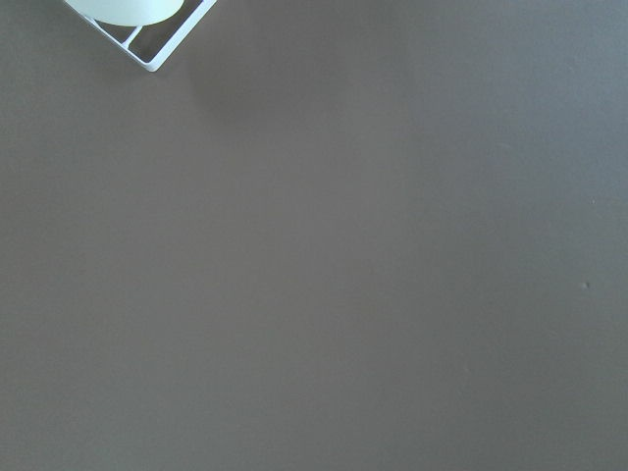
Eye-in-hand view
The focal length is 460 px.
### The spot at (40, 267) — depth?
36.4cm

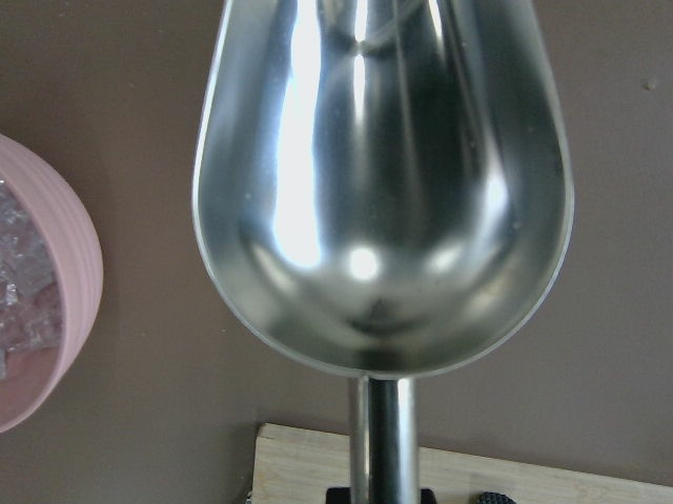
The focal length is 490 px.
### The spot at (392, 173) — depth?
14.7cm

